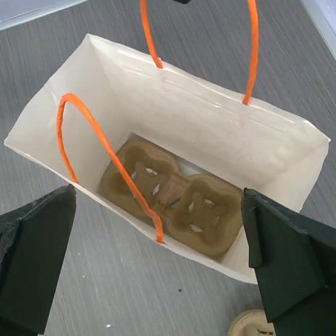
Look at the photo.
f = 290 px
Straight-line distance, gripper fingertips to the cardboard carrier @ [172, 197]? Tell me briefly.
Roughly 291 millimeters.
